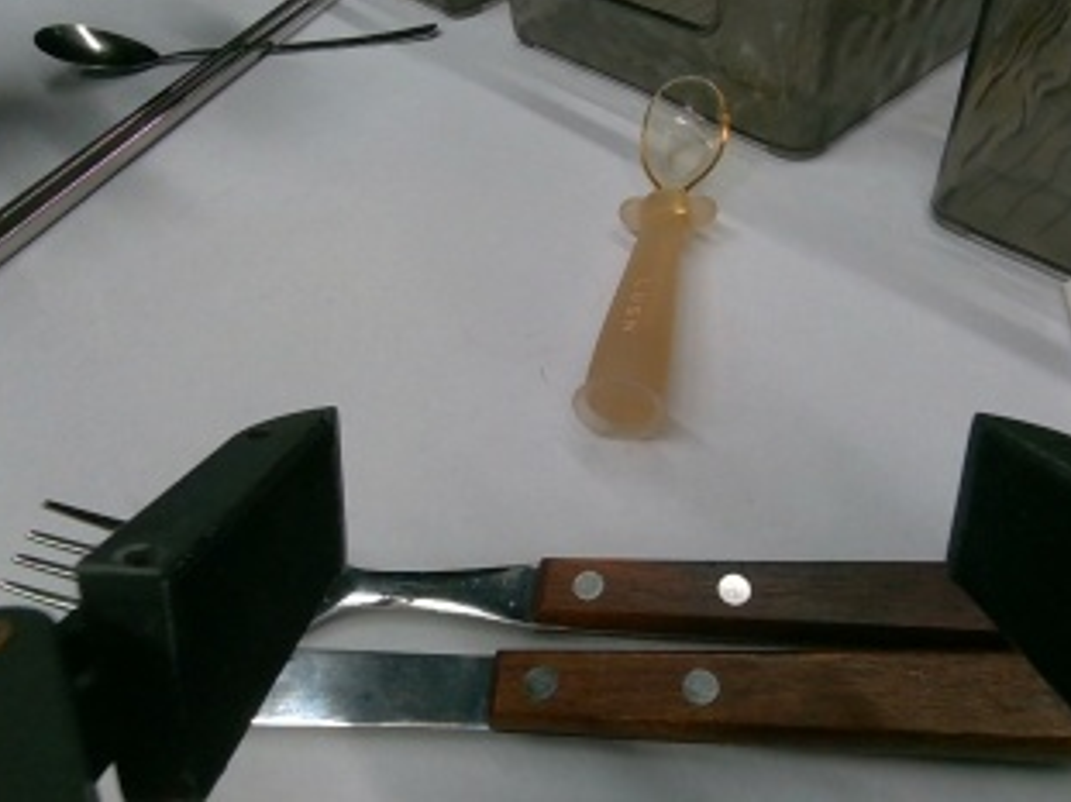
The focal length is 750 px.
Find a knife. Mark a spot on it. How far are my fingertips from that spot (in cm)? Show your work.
Where the fingertips would meet: at (630, 432), depth ≈ 11.2 cm
Knife: at (914, 703), depth ≈ 11.9 cm
Ahead = object depth - fingertip depth = 11.9 - 11.2 = 0.7 cm
Right of the fingertips ≈ 4.6 cm
Down from the fingertips ≈ 4.4 cm
Total distance = √(ahead² + right² + down²) = √(0.7² + 4.6² + 4.4²) = 6.4 cm
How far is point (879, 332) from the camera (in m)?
0.182
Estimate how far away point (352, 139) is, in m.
0.275
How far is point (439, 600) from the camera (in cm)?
14.7
